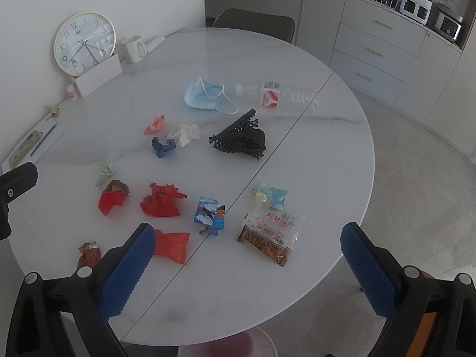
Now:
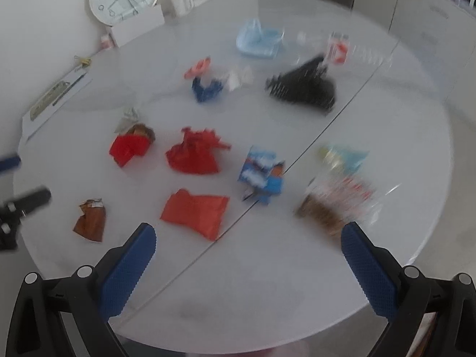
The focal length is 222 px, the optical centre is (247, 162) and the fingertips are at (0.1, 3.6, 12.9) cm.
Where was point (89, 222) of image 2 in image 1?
[89, 262]
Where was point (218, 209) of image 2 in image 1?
[182, 242]
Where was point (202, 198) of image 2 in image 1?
[171, 234]
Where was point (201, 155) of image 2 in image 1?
[166, 204]
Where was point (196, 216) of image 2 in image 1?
[168, 248]
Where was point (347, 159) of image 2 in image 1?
[272, 197]
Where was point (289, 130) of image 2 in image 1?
[229, 176]
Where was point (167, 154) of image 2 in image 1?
[140, 204]
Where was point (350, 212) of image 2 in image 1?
[275, 235]
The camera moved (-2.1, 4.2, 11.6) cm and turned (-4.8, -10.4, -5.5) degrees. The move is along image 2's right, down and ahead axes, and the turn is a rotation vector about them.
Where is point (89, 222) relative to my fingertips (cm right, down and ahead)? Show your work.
Same point in image 1: (89, 262)
Lens distortion: too large to triangulate
Depth by eye ~ 25.6 cm
Right of the camera ~ -23.1 cm
Down from the camera ~ 8.7 cm
From the fingertips = (right, down, depth) - fingertips = (-23.1, 8.7, 25.6) - (0.1, 3.6, 12.9) = (-23.2, 5.1, 12.7) cm
If I closed now, would that point be between the fingertips? no
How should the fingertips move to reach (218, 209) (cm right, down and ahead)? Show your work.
Same point in image 1: (182, 242)
Lens distortion: small
With the camera's turn undone = (182, 242) rotated by (4.8, 10.4, 5.5) degrees = (219, 215)
Parallax in y = 215 - 209 = 6 px, too small to triangulate
Depth by eye ~ 26.1 cm
Right of the camera ~ -3.6 cm
Down from the camera ~ 5.6 cm
From the fingertips = (right, down, depth) - fingertips = (-3.6, 5.6, 26.1) - (0.1, 3.6, 12.9) = (-3.7, 2.0, 13.2) cm
If I closed now, would that point be between the fingertips? no
